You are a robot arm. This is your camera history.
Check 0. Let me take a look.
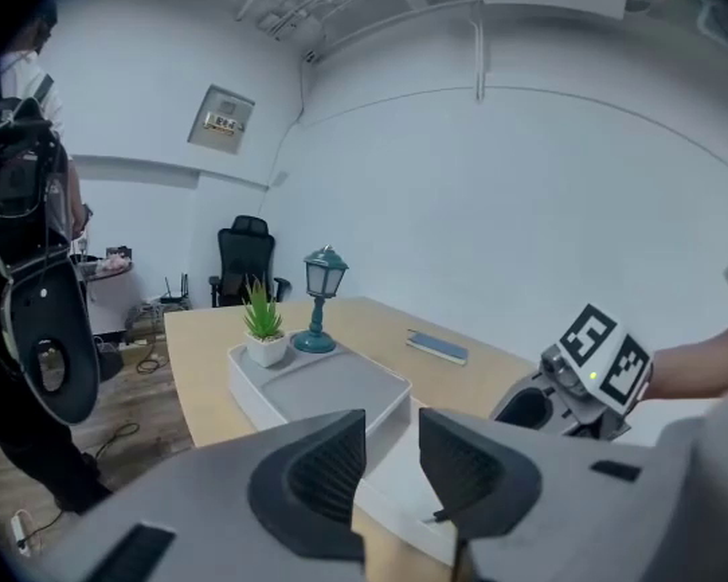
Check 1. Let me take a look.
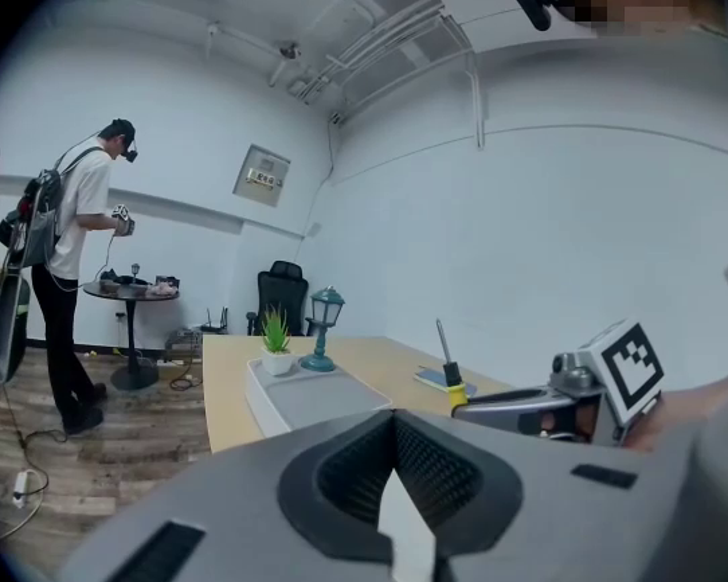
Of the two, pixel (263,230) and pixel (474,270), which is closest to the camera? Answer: Pixel (474,270).
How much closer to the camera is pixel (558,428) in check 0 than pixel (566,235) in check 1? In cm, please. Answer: 52.5 centimeters.
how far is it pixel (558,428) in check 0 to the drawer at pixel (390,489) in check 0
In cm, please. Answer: Approximately 20.6 centimeters.
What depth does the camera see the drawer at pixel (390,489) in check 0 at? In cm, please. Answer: Approximately 18.4 centimeters.
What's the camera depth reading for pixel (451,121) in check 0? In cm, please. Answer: Approximately 89.6 centimeters.
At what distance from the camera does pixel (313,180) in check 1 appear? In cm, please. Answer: Approximately 220.0 centimeters.
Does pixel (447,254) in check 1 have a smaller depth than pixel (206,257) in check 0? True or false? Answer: True.
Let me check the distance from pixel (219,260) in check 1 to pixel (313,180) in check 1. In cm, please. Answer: Approximately 131.7 centimeters.
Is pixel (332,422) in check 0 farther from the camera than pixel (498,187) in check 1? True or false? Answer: False.
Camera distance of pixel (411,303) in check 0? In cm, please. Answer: Approximately 109.8 centimeters.
